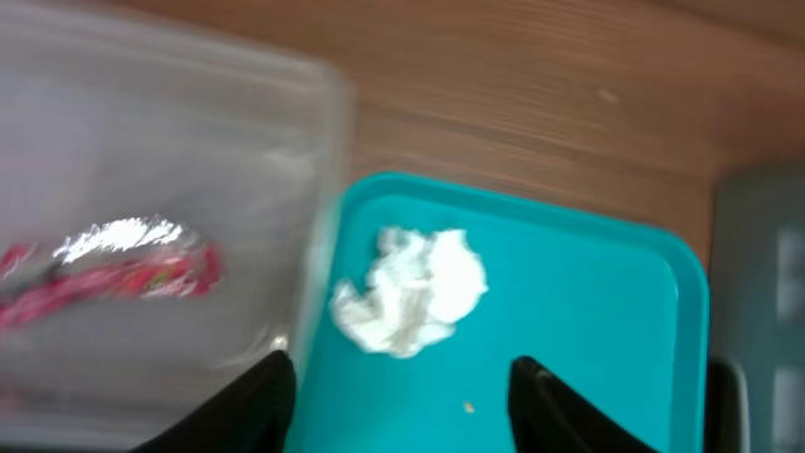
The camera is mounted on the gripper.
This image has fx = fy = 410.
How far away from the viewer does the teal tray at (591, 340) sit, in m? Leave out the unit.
0.315

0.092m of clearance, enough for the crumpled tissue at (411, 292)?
Yep

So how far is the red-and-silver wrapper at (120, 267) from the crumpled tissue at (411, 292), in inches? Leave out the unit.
7.6

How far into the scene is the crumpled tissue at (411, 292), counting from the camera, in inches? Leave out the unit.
10.3

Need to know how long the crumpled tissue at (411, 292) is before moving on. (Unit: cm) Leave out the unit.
10.4

